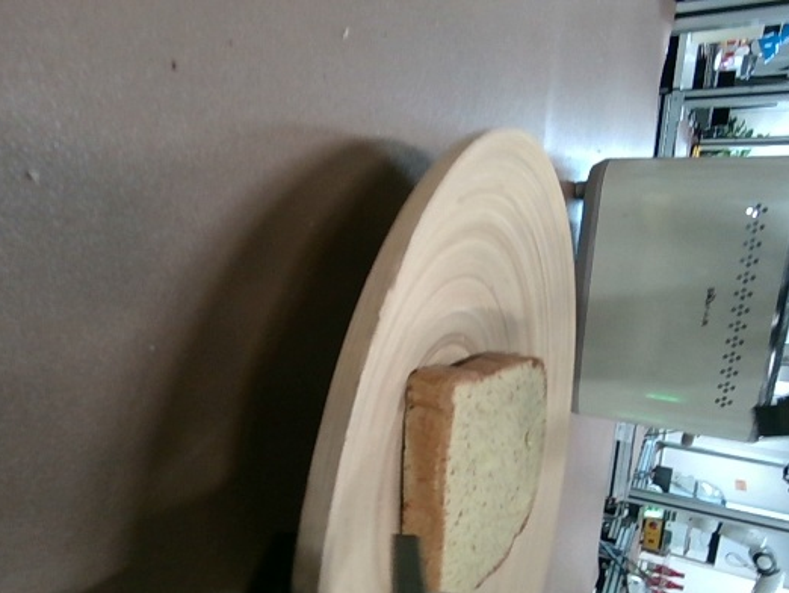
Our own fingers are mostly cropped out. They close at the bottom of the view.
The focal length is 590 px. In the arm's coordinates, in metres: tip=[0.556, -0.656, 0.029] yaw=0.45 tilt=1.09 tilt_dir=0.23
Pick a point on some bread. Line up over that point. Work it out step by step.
Bread: at (476, 409)
Spot straight below the gripper: (345, 591)
Error right in the image: about 0.085 m
Error up in the image: about 0.028 m
Image right, in the arm's axes = (cos(yaw), sin(yaw)) = (cos(0.45), sin(0.45)) = (0.900, 0.435)
Image up, in the arm's axes = (-sin(yaw), cos(yaw)) = (-0.435, 0.900)
Move = error right * image right + error up * image up = 0.085 * (0.900, 0.435) + 0.028 * (-0.435, 0.900) = (0.064, 0.062) m
Goal = tip + move = (0.556, -0.656) + (0.064, 0.062) = (0.620, -0.594) m
Length of the move = sqrt(0.064^2 + 0.062^2) = 0.089 m
Lined up before the move (within 0.02 m)? 0.089 >= 0.02, so no
